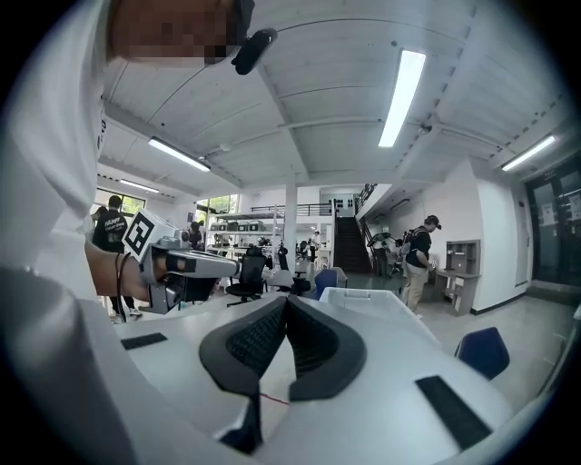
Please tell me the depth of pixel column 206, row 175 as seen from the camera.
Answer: That's 124.5 inches.
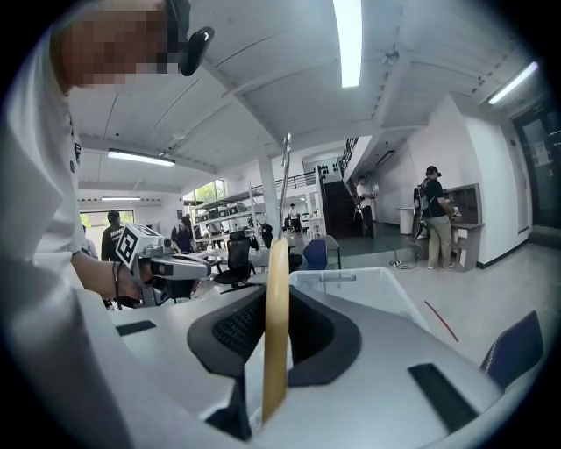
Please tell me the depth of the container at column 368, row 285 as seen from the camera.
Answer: That's 19.1 inches.
